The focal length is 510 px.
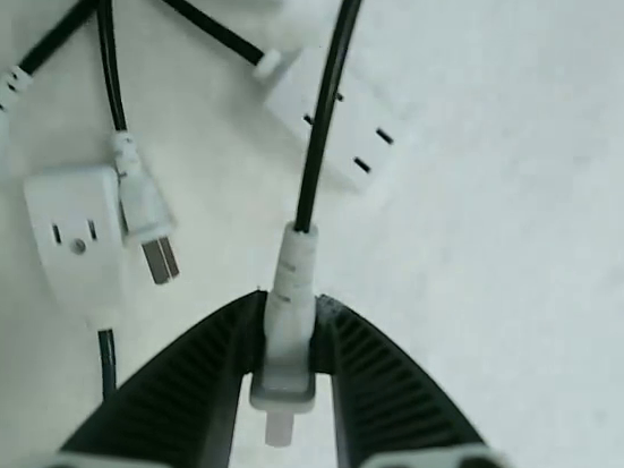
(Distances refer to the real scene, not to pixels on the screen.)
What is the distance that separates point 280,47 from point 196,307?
103mm

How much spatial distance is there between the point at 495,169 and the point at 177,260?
0.420ft

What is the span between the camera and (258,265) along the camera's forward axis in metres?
0.200

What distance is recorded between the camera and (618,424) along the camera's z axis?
0.225 metres

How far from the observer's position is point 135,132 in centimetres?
18.7

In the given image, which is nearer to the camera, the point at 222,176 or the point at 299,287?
the point at 299,287

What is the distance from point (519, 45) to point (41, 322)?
20.7 cm

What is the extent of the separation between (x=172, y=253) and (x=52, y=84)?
0.072 meters

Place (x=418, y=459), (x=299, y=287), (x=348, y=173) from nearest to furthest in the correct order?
(x=418, y=459)
(x=299, y=287)
(x=348, y=173)

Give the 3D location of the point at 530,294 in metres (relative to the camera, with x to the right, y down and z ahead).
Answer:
(0.090, 0.025, 0.210)

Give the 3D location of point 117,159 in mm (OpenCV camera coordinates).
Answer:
(-68, -26, 181)

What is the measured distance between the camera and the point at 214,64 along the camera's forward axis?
0.184 metres

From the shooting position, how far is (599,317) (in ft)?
0.703

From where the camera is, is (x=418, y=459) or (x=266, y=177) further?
(x=266, y=177)

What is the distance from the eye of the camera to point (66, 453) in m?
0.078

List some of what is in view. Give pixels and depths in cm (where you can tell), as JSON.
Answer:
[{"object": "white socket block", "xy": [338, 126]}, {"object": "white black-corded plug", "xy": [291, 272], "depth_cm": 11.7}]

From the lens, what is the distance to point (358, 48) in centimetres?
18.6

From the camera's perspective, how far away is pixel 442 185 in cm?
19.9
